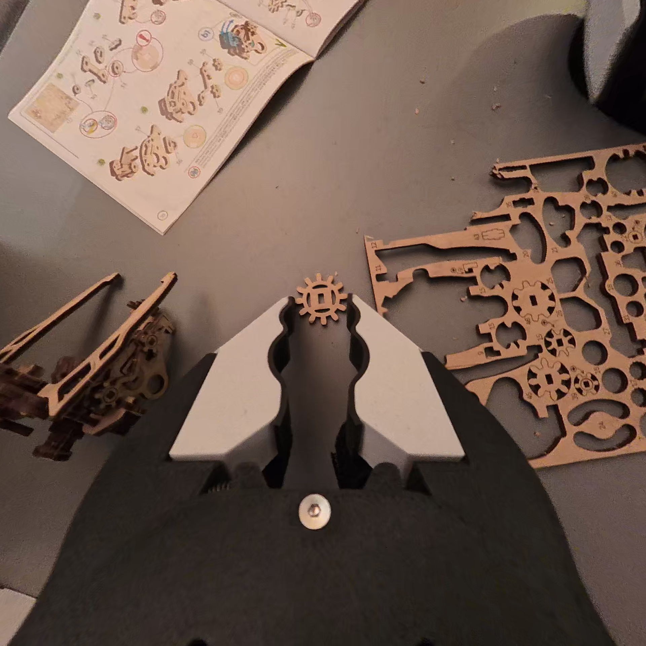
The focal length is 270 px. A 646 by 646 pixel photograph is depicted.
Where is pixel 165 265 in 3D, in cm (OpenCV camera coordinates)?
(-9.5, -3.4, 16.2)

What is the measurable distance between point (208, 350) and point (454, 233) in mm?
155

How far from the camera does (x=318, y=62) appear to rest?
0.179 m

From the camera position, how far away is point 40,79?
18.2 centimetres

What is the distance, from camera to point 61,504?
5.67 inches

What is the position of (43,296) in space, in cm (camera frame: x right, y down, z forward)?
(-16.6, -1.6, 16.2)

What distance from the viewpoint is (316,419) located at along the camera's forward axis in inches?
5.78

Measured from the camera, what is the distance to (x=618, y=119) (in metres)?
0.165

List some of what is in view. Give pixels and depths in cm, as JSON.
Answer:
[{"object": "small wooden gear", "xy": [321, 298], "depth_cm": 15.7}, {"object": "part-built wooden model", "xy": [94, 370], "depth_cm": 9.8}, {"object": "punched wooden parts sheet", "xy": [545, 314], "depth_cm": 14.7}, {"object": "open instruction booklet", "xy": [146, 94], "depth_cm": 17.5}]

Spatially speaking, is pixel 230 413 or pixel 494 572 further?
pixel 230 413

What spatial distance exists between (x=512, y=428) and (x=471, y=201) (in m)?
0.130

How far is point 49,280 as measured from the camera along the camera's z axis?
0.534ft

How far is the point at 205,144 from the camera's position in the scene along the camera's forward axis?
170 millimetres

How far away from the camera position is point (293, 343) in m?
0.153

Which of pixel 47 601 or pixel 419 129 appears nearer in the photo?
pixel 47 601

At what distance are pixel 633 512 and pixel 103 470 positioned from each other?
0.739ft

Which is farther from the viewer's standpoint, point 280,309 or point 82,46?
point 82,46

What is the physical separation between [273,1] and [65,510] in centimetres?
33.4
